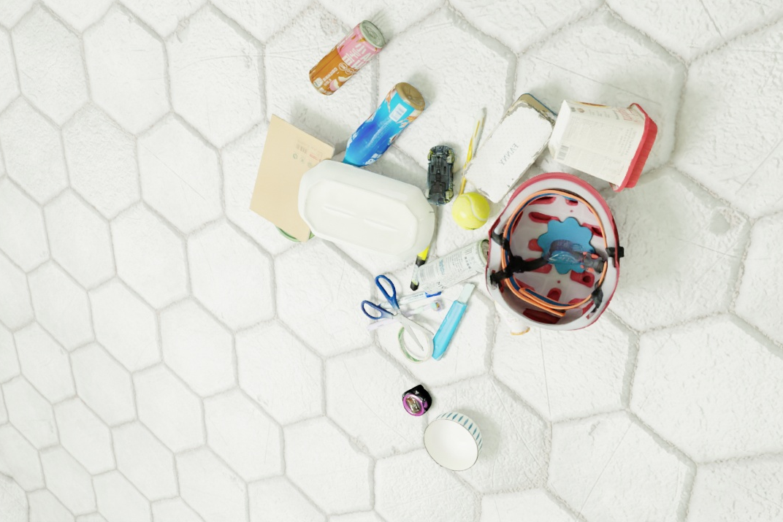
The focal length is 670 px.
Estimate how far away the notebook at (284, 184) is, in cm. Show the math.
Edges: (307, 133), (279, 230)
True size across the view ≈ 19.2 cm
Size in pixels = √((307 − 279)² + (230 − 133)²) = 101 px
Depth = focal length × true size / size in pixels = 670 × 19.2 / 101 = 127.4 cm
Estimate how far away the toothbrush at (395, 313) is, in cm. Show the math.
Edges: (361, 306), (440, 307)
True size across the view ≈ 15.6 cm
Size in pixels = √((440 − 361)² + (307 − 306)²) = 79 px
Depth = focal length × true size / size in pixels = 670 × 15.6 / 79 = 132.3 cm
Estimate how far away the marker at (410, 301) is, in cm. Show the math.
Edges: (379, 304), (441, 295)
True size across the view ≈ 12.1 cm
Size in pixels = √((441 − 379)² + (304 − 295)²) = 63 px
Depth = focal length × true size / size in pixels = 670 × 12.1 / 63 = 128.7 cm
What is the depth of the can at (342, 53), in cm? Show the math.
Edges: (315, 88), (379, 28)
True size across the view ≈ 15.3 cm
Size in pixels = √((379 − 315)² + (88 − 28)²) = 88 px
Depth = focal length × true size / size in pixels = 670 × 15.3 / 88 = 116.5 cm
